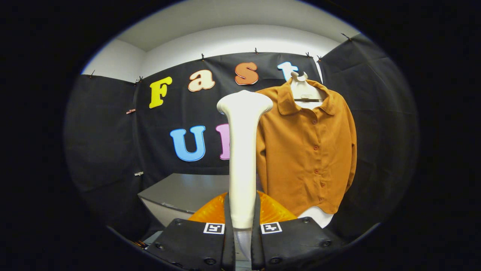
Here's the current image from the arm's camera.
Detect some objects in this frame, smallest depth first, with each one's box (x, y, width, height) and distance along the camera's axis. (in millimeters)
white clothes hanger: [290, 71, 37, 38], 396 mm
brown button-up shirt: [256, 78, 101, 138], 402 mm
gray box: [138, 174, 91, 53], 406 mm
black curtain: [134, 52, 187, 133], 937 mm
blue letter U: [170, 125, 36, 36], 957 mm
pink letter: [215, 123, 15, 37], 979 mm

